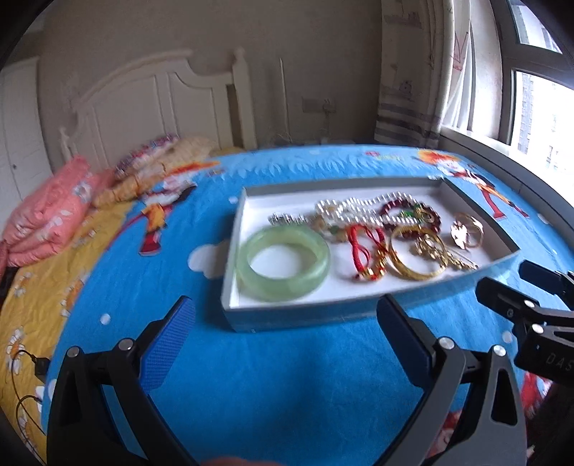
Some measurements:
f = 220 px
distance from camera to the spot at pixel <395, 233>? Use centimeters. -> Estimated at 20.1 centimeters.
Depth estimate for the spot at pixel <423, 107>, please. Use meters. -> Close to 0.631 meters.
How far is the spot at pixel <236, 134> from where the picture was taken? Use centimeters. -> 108.1 centimeters, roughly.
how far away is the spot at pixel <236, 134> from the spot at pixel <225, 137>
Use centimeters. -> They're about 6.2 centimeters apart.
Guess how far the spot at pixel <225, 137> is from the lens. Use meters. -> Somewhere near 1.084 meters.
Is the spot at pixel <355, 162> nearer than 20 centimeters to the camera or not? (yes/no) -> no
